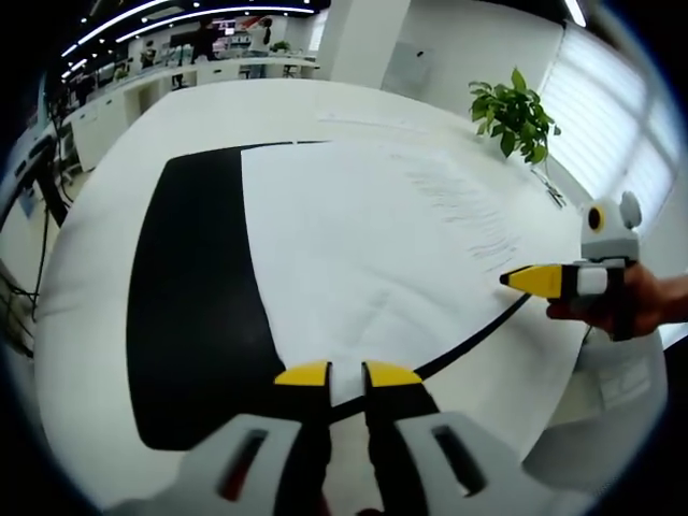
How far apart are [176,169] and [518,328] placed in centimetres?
43.2

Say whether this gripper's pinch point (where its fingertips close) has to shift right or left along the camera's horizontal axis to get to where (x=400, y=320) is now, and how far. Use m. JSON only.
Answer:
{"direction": "right", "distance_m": 0.034}

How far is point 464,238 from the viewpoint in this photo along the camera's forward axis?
0.23 m

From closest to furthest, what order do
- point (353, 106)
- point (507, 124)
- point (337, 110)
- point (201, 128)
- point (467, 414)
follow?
point (467, 414) → point (201, 128) → point (337, 110) → point (353, 106) → point (507, 124)

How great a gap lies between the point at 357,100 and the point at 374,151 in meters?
0.42

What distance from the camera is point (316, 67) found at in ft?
5.45

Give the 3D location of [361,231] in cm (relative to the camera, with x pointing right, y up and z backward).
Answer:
(1.3, 2.3, -19.7)

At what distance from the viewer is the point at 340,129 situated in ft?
1.19

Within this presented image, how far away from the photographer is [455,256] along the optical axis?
0.665ft

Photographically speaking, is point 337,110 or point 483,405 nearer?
point 483,405

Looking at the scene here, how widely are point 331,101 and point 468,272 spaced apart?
554 millimetres

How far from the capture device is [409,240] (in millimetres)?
202

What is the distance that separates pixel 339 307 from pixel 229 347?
0.08 meters

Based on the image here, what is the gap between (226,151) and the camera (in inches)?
9.77

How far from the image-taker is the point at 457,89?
6.312 ft

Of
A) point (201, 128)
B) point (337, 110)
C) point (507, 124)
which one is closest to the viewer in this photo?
point (201, 128)

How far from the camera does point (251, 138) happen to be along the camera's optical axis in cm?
28.2

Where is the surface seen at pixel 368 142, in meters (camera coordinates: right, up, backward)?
(0.034, 0.183, -0.325)

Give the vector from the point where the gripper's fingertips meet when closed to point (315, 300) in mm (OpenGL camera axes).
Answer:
(-24, 31, -33)

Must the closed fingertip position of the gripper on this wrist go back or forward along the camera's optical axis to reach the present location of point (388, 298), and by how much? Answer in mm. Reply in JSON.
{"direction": "forward", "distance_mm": 44}

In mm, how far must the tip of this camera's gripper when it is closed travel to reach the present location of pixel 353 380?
14

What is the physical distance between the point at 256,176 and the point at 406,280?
0.607 ft

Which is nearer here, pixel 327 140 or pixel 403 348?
pixel 403 348

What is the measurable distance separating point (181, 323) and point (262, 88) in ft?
2.34

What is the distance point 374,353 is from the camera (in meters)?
0.13

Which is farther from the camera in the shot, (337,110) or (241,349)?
(337,110)

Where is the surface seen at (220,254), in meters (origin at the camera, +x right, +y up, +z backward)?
(-0.097, 0.003, -0.156)
